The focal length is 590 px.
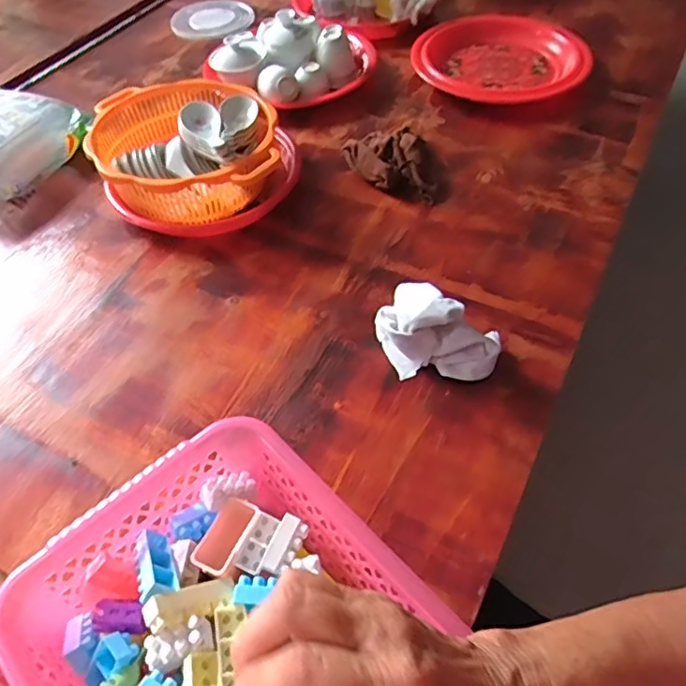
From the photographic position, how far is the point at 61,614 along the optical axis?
15.81 inches

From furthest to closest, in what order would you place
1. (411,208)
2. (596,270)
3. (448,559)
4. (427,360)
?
(411,208) > (596,270) > (427,360) > (448,559)

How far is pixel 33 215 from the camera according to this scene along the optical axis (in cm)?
76.1

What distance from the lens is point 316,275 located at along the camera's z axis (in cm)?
64.4

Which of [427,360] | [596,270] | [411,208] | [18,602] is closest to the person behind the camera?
[18,602]

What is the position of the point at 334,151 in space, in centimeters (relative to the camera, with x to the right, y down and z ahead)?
(-1.2, -25.1, 77.0)

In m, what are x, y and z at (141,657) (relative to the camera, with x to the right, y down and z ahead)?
(-0.129, 0.202, 0.372)

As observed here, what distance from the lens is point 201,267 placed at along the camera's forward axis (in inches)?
25.68

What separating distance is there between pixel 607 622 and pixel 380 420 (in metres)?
0.251

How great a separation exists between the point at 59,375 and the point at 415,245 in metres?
0.397

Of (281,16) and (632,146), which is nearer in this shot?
(632,146)

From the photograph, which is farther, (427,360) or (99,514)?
(427,360)

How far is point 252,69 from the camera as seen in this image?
843mm

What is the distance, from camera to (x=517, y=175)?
0.745 meters

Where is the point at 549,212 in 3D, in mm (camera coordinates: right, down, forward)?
(242, -153, 691)

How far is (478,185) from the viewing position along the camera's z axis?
2.362 ft

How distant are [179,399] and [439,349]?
24.8 cm

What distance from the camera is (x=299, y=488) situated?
0.421 metres

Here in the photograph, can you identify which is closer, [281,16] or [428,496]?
[428,496]

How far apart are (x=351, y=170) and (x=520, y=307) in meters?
0.288

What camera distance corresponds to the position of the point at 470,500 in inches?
18.82

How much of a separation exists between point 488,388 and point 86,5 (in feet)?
3.287

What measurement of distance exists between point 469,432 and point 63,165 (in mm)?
659
